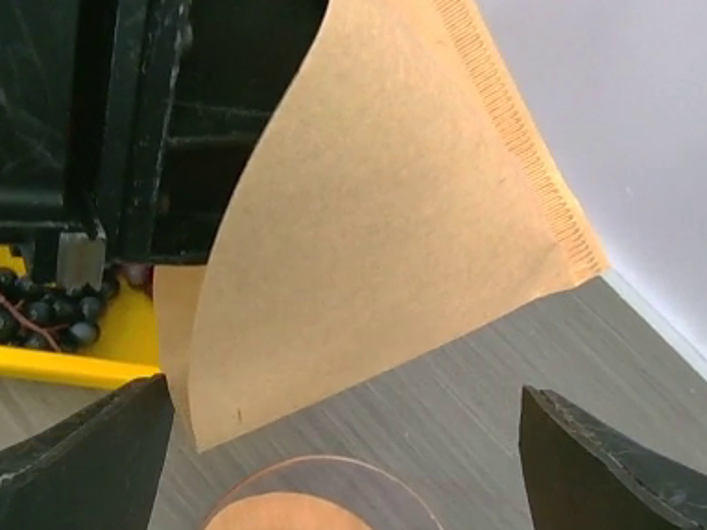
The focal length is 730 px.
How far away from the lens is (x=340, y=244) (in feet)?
0.43

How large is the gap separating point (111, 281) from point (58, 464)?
444mm

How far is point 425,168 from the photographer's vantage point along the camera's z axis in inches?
5.30

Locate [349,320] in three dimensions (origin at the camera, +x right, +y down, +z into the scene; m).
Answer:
(-0.001, 0.011, 0.141)

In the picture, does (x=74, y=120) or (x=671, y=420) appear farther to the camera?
(x=671, y=420)

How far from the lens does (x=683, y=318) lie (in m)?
0.67

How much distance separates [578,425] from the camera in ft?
0.38

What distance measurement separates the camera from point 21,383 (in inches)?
19.14

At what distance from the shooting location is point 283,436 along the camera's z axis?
518 millimetres

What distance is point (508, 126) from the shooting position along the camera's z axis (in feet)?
0.54

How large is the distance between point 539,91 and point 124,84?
614 mm

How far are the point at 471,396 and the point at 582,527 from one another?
47.8cm

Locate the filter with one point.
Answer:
(371,205)

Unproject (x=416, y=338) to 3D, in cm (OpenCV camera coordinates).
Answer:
(1.3, 1.6, 15.4)

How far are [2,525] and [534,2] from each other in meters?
0.64

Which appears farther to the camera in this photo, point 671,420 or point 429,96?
point 671,420

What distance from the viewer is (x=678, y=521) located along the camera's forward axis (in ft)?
0.25

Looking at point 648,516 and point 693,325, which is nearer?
point 648,516
